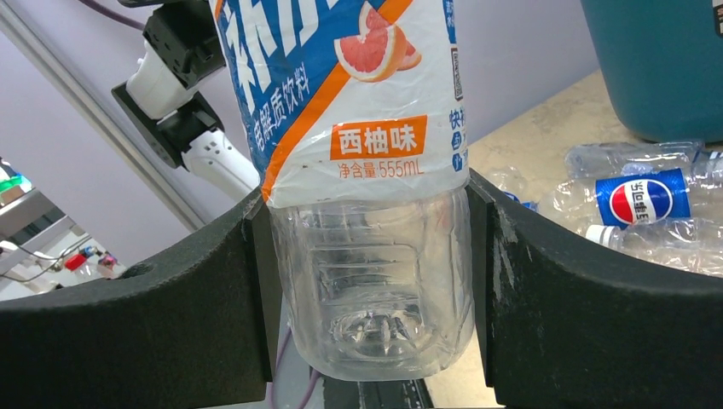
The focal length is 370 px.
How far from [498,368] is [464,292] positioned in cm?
2.5

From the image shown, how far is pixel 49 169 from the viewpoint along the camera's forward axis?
2.193 feet

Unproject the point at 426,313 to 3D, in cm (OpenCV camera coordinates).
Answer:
(1.8, 3.2, 11.5)

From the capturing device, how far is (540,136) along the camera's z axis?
703 mm

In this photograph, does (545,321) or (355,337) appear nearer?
(545,321)

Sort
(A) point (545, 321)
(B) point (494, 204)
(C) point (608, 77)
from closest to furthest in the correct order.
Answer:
(A) point (545, 321) → (B) point (494, 204) → (C) point (608, 77)

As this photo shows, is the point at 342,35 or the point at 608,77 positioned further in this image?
the point at 608,77

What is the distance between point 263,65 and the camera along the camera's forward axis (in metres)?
0.11

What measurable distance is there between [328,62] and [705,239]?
0.41m

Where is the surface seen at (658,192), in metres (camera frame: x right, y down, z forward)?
(0.280, -0.016, 0.353)

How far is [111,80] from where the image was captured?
636mm

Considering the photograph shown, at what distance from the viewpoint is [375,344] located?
0.12 metres

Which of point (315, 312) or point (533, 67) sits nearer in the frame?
point (315, 312)

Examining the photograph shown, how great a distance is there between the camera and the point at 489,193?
10.9 centimetres

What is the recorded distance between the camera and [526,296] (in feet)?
0.27

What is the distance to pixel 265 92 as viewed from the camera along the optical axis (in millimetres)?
111

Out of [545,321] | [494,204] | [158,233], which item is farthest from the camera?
[158,233]

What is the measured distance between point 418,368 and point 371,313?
0.02 metres

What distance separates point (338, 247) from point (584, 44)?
2.950ft

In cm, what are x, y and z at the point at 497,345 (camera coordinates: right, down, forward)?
(3.5, 3.6, 9.9)

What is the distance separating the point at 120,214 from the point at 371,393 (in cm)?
61.7

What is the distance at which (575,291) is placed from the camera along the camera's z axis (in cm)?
6.4
